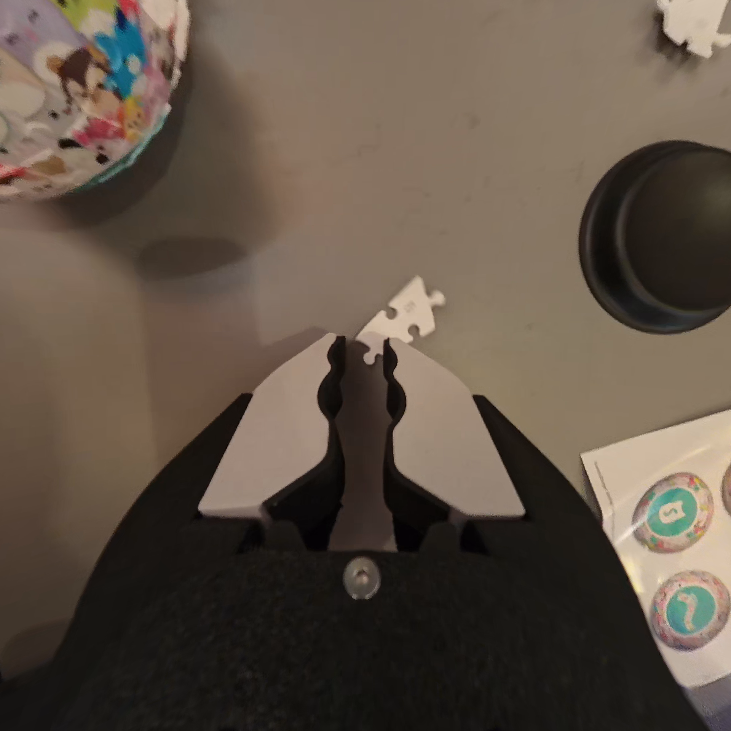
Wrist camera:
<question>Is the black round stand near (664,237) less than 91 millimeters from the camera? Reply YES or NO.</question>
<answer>NO</answer>
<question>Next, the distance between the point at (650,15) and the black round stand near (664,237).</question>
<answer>around 105 millimeters</answer>
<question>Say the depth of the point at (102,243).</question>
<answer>around 138 millimeters</answer>
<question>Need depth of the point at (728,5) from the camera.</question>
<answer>around 144 millimeters</answer>
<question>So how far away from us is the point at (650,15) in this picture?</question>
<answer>around 143 millimeters</answer>
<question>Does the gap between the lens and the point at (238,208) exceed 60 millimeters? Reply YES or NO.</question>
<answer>YES</answer>
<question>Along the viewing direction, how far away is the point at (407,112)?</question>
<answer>around 141 millimeters</answer>
